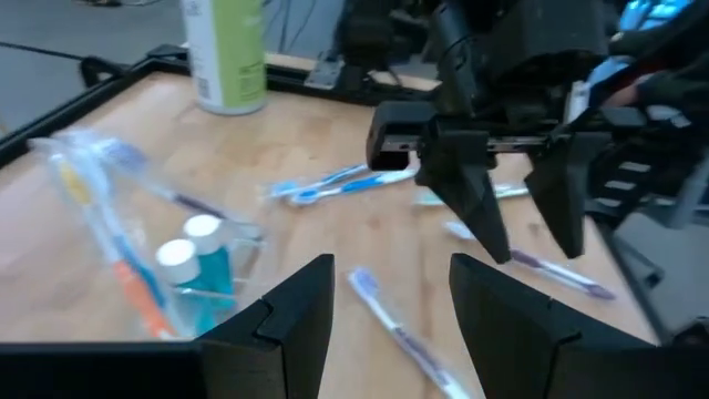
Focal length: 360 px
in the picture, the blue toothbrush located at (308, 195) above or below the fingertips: Above.
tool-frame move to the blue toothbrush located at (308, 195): Left by 0.070 m, down by 0.083 m, forward by 0.310 m.
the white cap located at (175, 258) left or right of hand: Left.
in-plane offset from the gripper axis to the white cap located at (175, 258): Left by 0.128 m, down by 0.057 m.
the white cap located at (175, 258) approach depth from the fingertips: 0.108 m.
